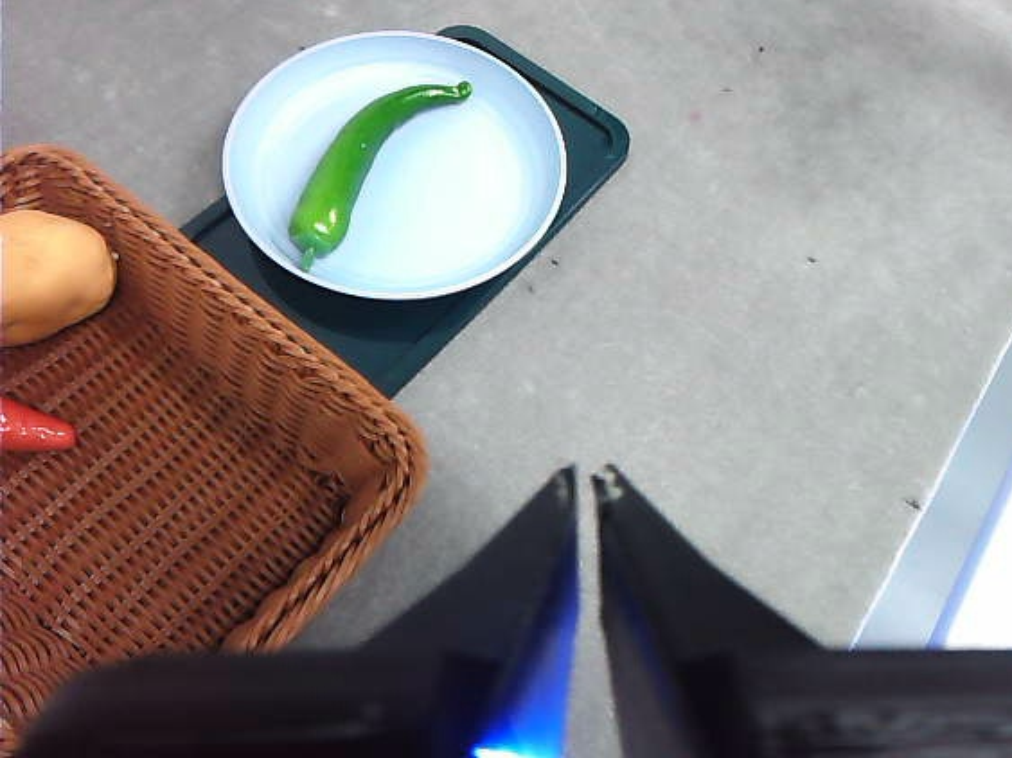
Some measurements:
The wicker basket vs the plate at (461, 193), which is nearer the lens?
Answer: The wicker basket.
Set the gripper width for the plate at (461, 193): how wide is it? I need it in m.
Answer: 0.203 m.
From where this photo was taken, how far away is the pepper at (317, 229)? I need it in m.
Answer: 0.464 m.
